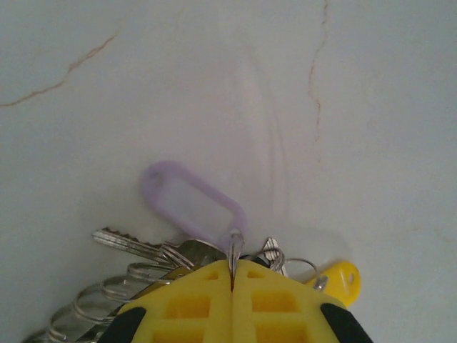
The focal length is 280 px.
Listing the yellow tag at column 343, row 278 and the lilac tag at column 187, row 201 by position from left to right, someone accidentally reversed the order. Which ended up last, the lilac tag at column 187, row 201 or the yellow tag at column 343, row 278?
Answer:
The lilac tag
Of the keys at column 132, row 243 and the yellow tag at column 343, row 278, how many sit further right in the photo than the yellow tag at column 343, row 278: one or none?
Answer:
None
Reading the picture as a north-up map, is the lilac tag at column 187, row 201 further south than the yellow tag at column 343, row 278?
Answer:
No
